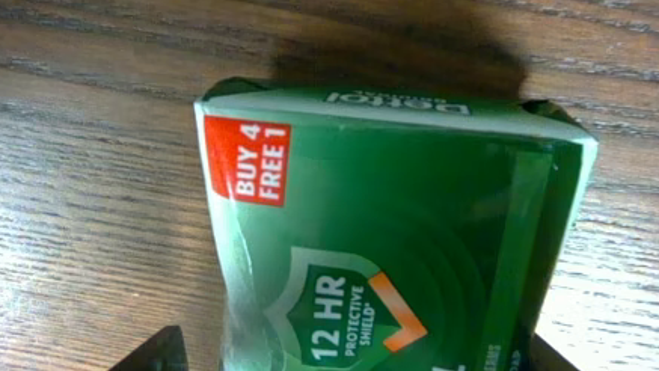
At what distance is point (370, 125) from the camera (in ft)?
0.206

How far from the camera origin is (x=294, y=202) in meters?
0.067

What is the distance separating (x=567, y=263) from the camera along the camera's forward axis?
98mm

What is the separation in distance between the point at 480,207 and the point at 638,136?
45 mm

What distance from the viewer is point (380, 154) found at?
0.209 ft

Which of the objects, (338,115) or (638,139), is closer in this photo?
(338,115)

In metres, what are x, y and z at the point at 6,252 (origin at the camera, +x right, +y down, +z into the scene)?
(-0.074, 0.015, 0.110)

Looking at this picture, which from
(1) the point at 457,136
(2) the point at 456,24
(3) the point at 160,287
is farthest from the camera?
(3) the point at 160,287

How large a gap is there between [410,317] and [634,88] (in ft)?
0.186

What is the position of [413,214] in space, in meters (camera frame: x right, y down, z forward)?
(0.011, 0.004, 0.066)

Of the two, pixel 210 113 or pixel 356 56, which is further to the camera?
pixel 356 56

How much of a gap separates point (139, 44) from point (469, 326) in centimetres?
7.5

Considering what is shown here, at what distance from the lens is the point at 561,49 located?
0.277 ft

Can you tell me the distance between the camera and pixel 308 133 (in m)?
0.064

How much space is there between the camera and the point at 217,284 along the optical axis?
108 millimetres

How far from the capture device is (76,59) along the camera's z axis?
3.64 inches

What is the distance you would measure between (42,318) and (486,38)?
0.116 m

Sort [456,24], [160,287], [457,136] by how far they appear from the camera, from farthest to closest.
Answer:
1. [160,287]
2. [456,24]
3. [457,136]

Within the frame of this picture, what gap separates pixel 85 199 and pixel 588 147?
95 mm

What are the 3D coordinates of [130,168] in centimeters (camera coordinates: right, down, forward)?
(-4.1, -0.4, 10.0)

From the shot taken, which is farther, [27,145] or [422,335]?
[27,145]

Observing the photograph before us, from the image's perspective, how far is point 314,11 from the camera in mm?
86
